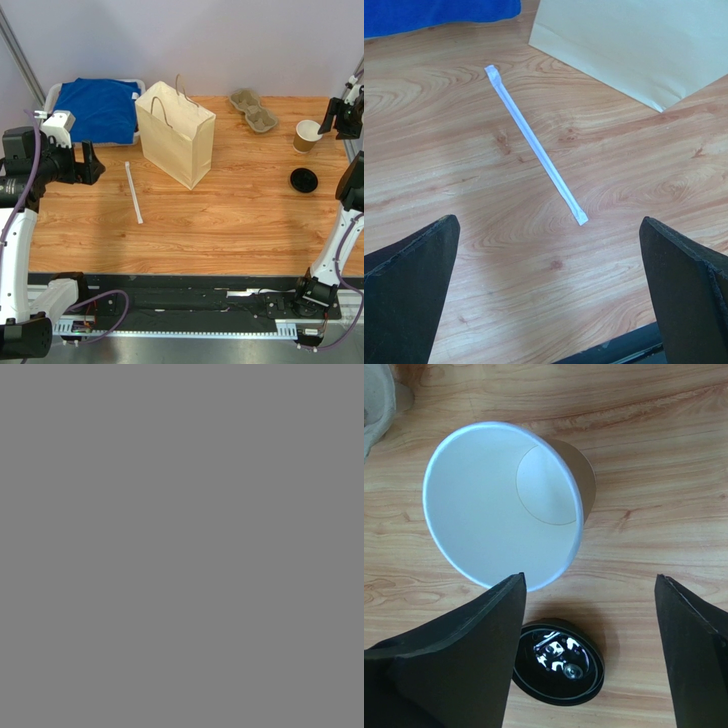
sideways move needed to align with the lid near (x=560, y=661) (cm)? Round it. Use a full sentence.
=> The off-center distance of the lid near (x=560, y=661) from the gripper centerline is 3 centimetres left.
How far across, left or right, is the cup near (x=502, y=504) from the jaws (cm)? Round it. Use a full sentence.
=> The sideways correction needed to align the end effector with the cup near (x=502, y=504) is 6 centimetres left.
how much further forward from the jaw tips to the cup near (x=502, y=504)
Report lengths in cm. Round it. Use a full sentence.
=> The forward offset of the cup near (x=502, y=504) from the gripper's fingertips along the tool axis is 9 centimetres.
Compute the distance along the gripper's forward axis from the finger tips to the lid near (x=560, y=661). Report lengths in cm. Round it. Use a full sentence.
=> The lid near (x=560, y=661) lies ahead of the gripper tips, along the gripper axis, by 2 centimetres.
